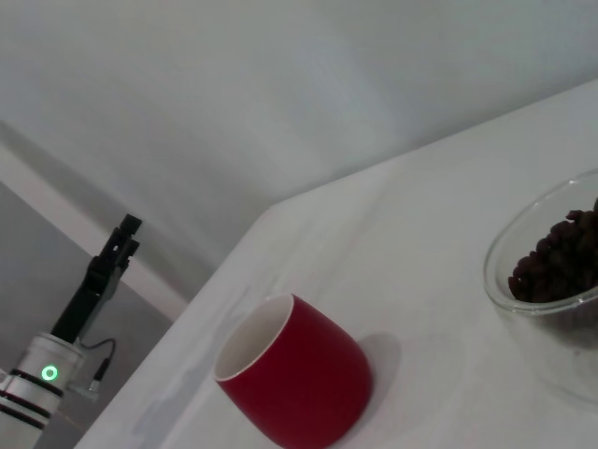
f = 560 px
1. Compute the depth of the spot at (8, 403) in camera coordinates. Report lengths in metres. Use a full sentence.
The depth of the spot at (8, 403) is 0.565 m.
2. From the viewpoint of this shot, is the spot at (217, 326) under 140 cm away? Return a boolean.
True
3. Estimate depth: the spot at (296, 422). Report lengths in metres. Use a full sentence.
The distance from the camera to the spot at (296, 422) is 0.367 m.
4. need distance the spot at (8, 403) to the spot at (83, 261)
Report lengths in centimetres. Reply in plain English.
Straight-line distance, the spot at (8, 403) to the spot at (83, 261): 107.8 cm.
